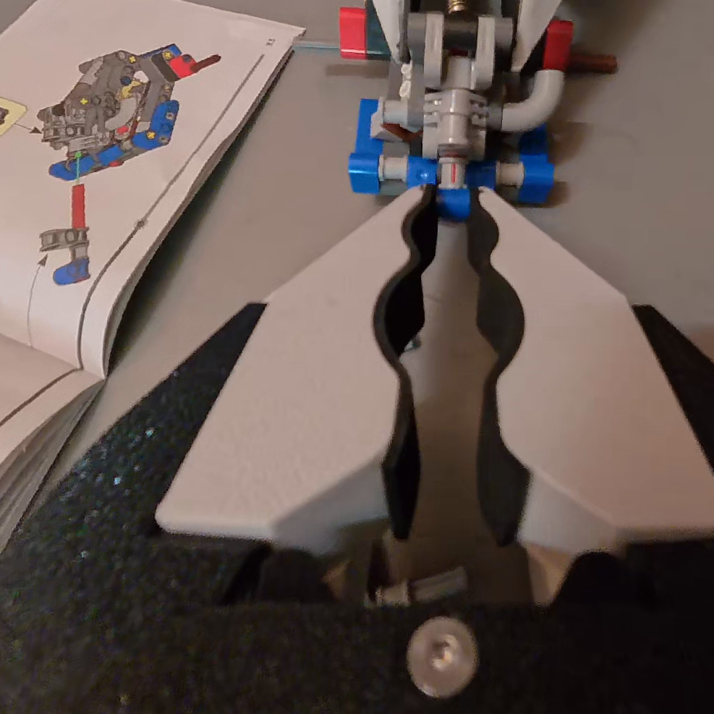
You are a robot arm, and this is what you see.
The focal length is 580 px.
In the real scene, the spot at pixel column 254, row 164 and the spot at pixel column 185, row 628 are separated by 15.7 cm, point to point.
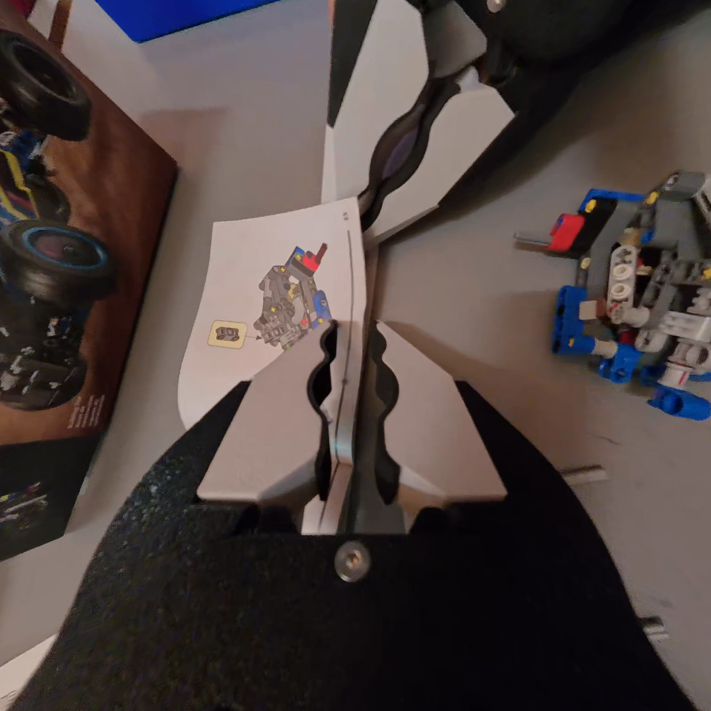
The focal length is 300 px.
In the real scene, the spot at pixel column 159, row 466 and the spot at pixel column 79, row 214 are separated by 16.8 cm, point to point.
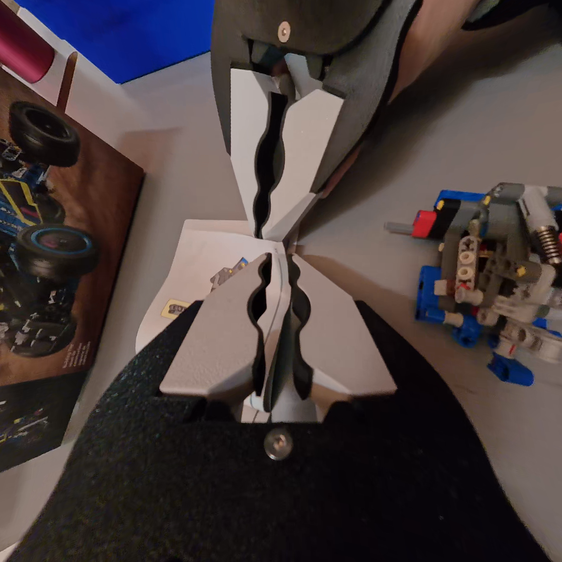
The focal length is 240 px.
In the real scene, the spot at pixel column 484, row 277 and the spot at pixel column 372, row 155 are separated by 11.1 cm, point to point.
